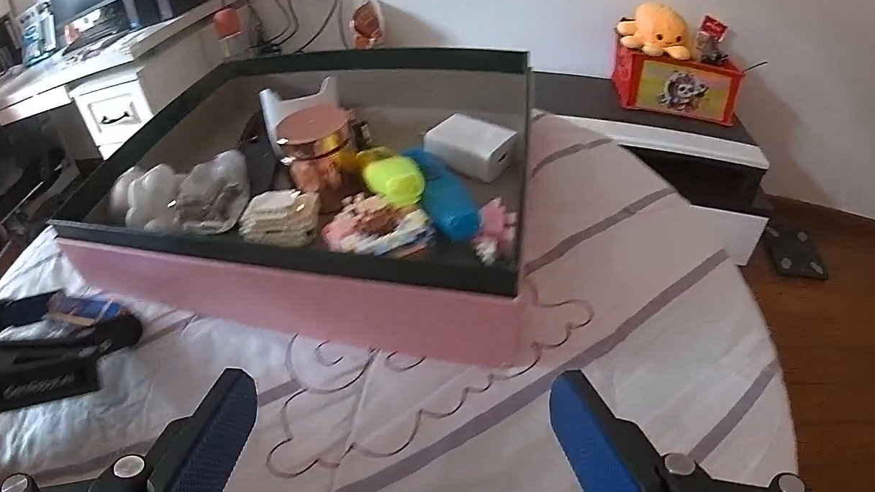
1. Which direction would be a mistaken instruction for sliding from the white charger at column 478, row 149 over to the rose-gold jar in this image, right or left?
right
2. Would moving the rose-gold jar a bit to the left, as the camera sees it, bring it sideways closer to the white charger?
no
